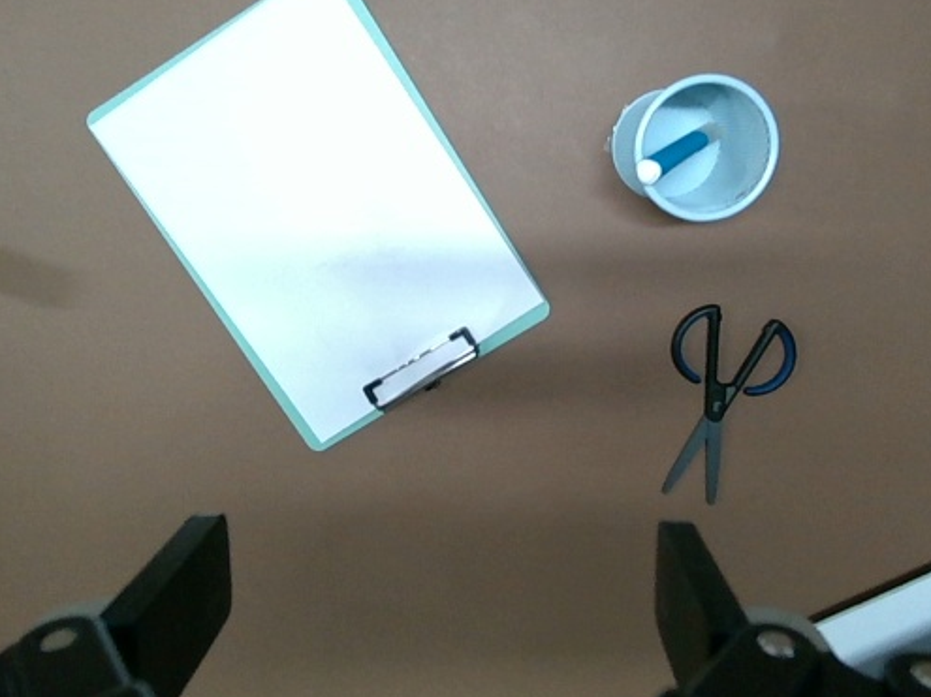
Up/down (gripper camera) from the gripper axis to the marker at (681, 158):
up
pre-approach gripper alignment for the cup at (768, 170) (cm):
18.3 right, then 9.0 up
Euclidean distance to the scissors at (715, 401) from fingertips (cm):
44.9
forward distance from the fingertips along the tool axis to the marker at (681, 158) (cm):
36.9
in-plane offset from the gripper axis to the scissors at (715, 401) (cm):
18.6 right, then 8.7 down
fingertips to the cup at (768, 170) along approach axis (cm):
30.1
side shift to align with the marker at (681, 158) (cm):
14.6 right
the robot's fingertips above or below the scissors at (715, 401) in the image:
below
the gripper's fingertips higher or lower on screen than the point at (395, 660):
higher
